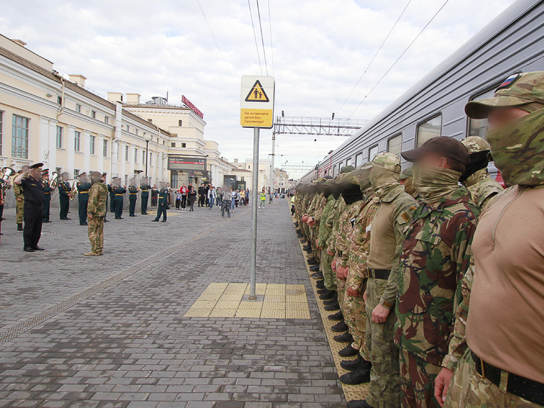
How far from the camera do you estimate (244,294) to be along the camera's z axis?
5.81 metres

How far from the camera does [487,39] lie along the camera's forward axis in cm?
369

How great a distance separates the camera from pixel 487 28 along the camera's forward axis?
3.78 m

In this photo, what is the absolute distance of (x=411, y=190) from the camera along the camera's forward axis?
371 cm

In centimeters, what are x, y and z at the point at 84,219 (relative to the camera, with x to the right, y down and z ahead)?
(-725, 60, 1485)

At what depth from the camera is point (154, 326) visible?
4.49 meters

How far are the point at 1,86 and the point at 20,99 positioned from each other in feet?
5.87

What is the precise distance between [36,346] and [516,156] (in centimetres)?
455

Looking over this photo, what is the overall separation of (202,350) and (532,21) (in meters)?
4.40

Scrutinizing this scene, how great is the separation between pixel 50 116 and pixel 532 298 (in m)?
32.4

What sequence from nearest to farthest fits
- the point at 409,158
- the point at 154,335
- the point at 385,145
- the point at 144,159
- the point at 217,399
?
the point at 409,158 → the point at 217,399 → the point at 154,335 → the point at 385,145 → the point at 144,159

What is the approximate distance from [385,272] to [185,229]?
12831mm

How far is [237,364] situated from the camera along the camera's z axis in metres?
3.54

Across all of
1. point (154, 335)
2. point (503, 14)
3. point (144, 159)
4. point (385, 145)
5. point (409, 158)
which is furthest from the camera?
point (144, 159)

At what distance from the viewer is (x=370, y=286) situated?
293 cm

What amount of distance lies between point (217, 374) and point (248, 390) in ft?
1.33

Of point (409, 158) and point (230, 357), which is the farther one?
point (230, 357)

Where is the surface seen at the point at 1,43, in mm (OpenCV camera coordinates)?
(-17954, -10704, 25943)

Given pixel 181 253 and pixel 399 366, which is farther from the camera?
pixel 181 253

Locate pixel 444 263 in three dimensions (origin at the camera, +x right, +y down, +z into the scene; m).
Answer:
(0.98, 0.34, 1.98)

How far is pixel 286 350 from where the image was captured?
384 centimetres

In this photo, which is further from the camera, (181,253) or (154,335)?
(181,253)

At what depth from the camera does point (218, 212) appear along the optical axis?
85.1 ft
